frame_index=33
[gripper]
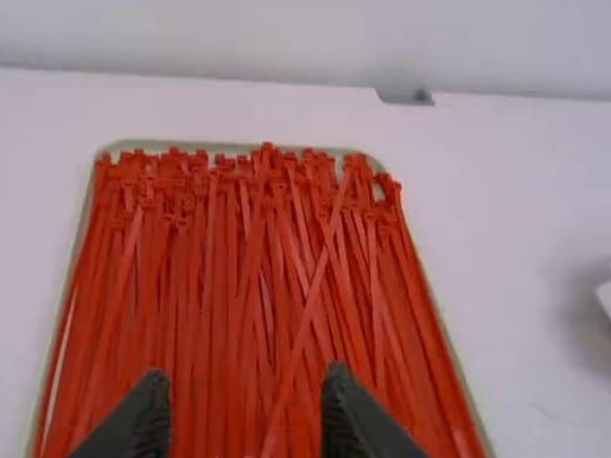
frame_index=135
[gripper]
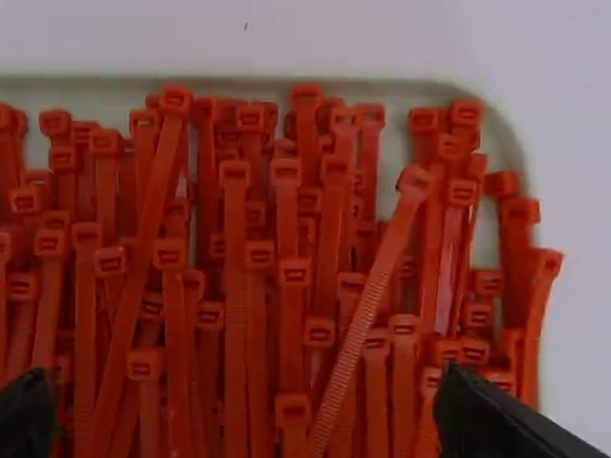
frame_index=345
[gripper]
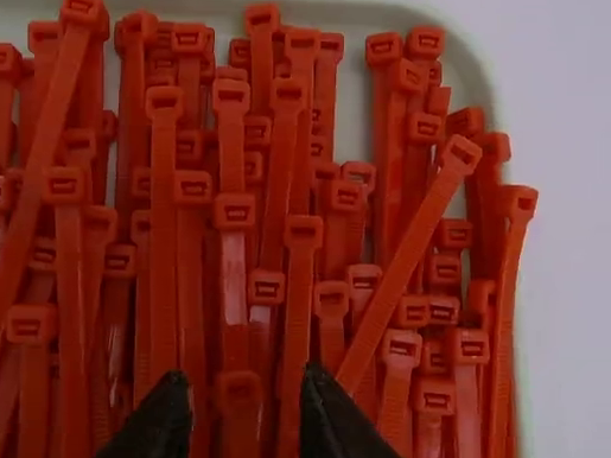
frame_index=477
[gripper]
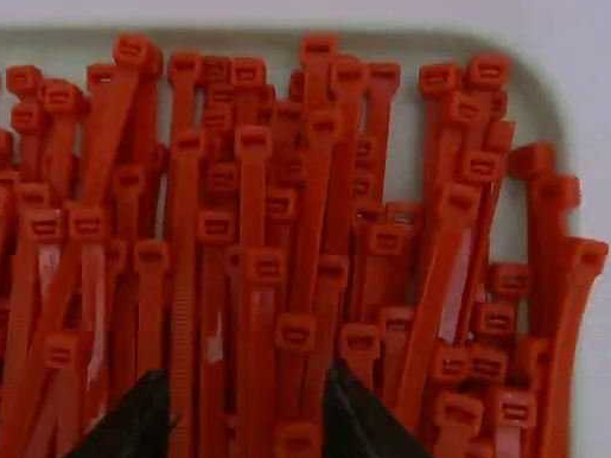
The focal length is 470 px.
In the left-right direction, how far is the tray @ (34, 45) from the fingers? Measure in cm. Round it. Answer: 6 centimeters to the left.
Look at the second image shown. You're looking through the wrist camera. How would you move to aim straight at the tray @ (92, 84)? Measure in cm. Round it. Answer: 5 centimeters to the left and 5 centimeters up.
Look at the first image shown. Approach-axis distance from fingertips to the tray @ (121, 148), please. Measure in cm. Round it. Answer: 33 centimeters.
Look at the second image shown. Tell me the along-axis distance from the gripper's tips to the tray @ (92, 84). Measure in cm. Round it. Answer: 8 centimeters.
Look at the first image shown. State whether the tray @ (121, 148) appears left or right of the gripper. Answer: Left.
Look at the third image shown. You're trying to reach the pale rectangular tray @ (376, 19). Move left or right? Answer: Right.
